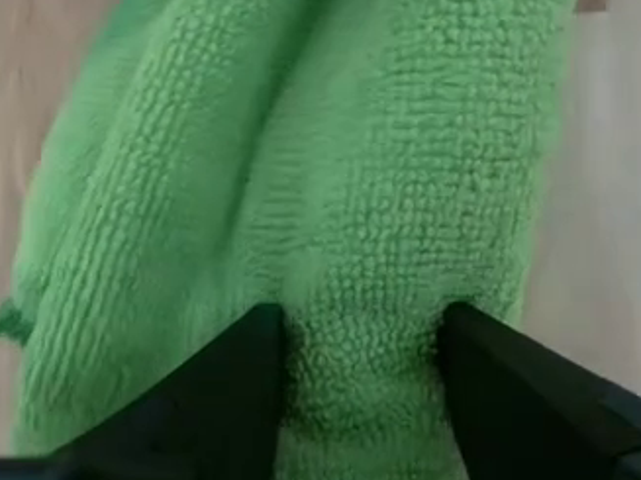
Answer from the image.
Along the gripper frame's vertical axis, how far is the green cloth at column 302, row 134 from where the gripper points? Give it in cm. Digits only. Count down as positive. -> -3.2
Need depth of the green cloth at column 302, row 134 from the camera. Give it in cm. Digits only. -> 11.2
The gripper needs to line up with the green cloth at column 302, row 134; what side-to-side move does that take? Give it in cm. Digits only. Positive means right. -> -0.9
